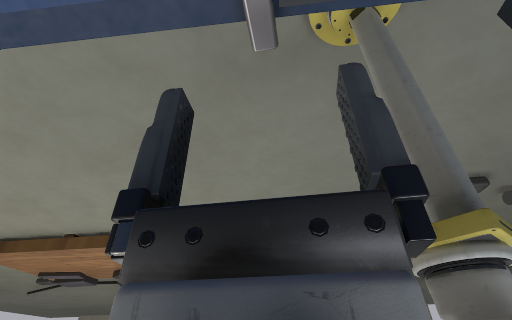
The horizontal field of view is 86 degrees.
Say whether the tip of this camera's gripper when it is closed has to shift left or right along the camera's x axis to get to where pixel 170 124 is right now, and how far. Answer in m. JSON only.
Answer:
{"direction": "left", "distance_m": 0.037}

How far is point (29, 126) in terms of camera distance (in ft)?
5.403

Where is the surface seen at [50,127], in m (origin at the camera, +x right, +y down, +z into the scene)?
(-1.249, -0.198, 1.658)

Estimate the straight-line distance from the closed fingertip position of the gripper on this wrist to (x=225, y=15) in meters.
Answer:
0.205

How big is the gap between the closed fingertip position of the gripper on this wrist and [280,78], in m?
1.331

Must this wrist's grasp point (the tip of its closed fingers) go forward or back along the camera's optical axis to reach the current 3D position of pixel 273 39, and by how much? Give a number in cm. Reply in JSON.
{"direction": "forward", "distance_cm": 16.8}

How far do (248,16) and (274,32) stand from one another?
0.032m

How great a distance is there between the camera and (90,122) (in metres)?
1.629

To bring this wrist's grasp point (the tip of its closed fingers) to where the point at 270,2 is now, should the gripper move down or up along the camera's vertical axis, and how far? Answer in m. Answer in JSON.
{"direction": "up", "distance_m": 0.120}

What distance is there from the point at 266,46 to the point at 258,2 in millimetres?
47

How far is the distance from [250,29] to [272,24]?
0.023 meters

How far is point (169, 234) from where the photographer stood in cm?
7.1

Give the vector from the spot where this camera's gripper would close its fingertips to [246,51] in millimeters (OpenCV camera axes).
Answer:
(-46, -471, 1139)

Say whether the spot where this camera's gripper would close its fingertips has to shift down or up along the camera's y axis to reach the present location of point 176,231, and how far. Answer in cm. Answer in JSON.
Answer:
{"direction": "down", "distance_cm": 5.1}

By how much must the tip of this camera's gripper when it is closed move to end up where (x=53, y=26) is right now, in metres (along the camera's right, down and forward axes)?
(-0.221, -0.112, 0.168)

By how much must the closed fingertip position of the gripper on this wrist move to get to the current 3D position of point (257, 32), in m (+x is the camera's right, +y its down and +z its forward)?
(0.000, -0.102, 0.162)

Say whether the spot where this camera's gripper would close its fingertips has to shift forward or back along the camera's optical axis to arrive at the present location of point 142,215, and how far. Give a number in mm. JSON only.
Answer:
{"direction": "back", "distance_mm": 50}

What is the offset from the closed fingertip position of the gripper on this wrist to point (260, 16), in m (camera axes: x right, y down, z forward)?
(0.003, -0.112, 0.148)

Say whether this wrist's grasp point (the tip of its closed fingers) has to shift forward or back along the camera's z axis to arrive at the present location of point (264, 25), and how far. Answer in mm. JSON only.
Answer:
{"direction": "forward", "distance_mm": 156}

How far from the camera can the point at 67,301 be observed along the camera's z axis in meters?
6.851
